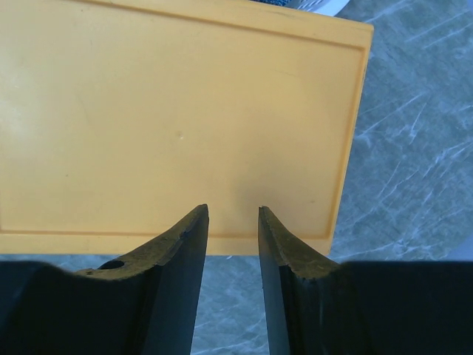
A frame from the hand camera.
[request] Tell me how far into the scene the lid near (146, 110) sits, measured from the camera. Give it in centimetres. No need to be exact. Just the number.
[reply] 17
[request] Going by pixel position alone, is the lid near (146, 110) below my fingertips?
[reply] No
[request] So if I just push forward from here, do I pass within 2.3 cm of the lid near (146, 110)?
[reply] No
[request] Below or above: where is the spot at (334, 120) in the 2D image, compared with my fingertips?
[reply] Above
